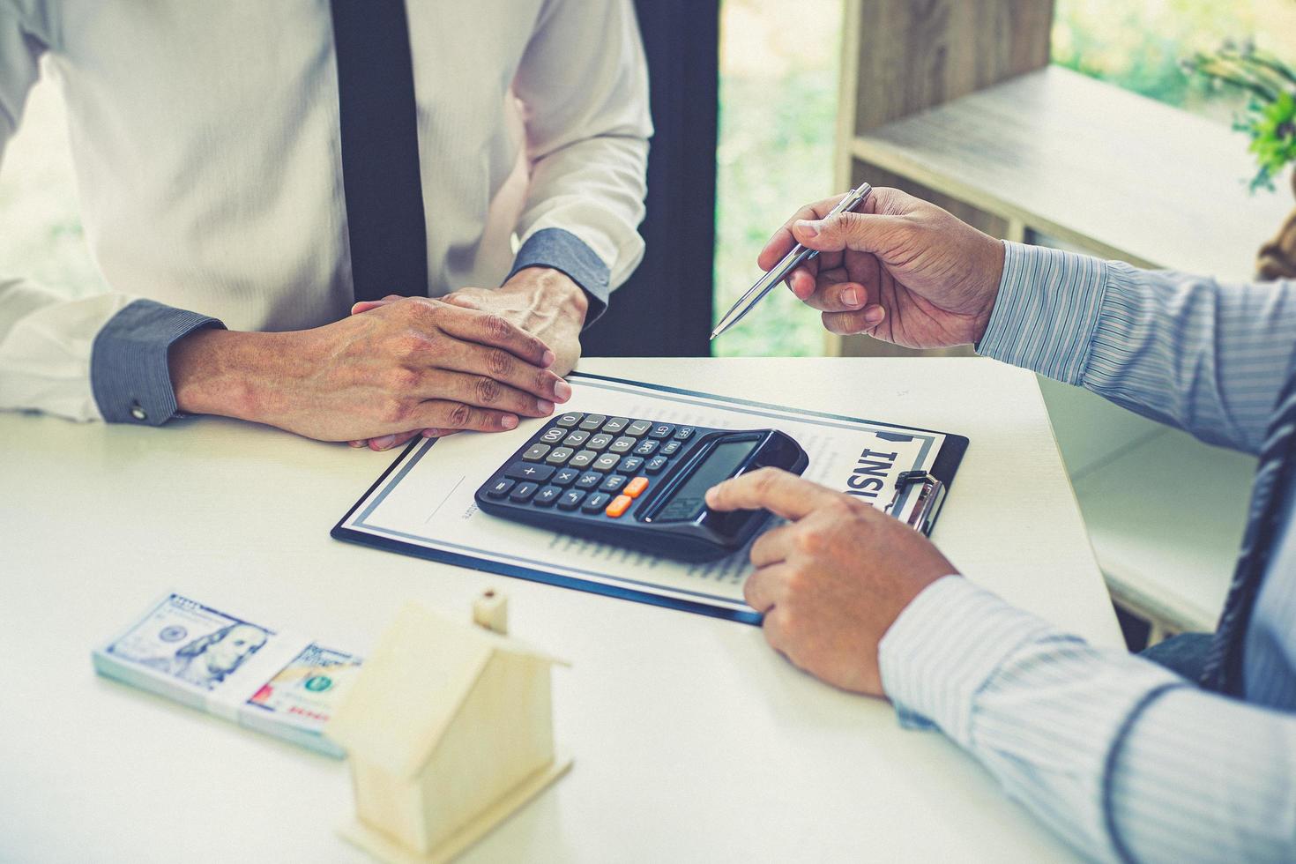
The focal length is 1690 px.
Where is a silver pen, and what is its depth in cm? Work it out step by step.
Location: (785, 265)
Edge pixels: (711, 337), (870, 185)
Size in the image = √((870 − 711)² + (337 − 185)²) = 220 px
True size ≈ 12.9 cm
Distance = focal length × true size / size in the image = 1690 × 12.9 / 220 = 99.1 cm
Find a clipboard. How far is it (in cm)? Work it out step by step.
Location: (554, 558)
Edge pixels: (331, 532), (958, 465)
Size in the image = √((958 − 331)² + (532 − 465)²) = 631 px
True size ≈ 34.0 cm
Distance = focal length × true size / size in the image = 1690 × 34.0 / 631 = 91.1 cm
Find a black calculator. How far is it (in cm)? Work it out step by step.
Location: (636, 482)
Edge pixels: (486, 482), (800, 472)
Size in the image = √((800 − 486)² + (482 − 472)²) = 314 px
True size ≈ 16.5 cm
Distance = focal length × true size / size in the image = 1690 × 16.5 / 314 = 88.8 cm
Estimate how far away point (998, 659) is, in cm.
74.8
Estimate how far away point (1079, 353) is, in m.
0.97
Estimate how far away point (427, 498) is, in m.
0.92
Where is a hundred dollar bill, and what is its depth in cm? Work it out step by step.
Location: (231, 668)
Edge pixels: (112, 640), (337, 700)
Size in the image = √((337 − 112)² + (700 − 640)²) = 233 px
True size ≈ 10.8 cm
Distance = focal length × true size / size in the image = 1690 × 10.8 / 233 = 78.3 cm
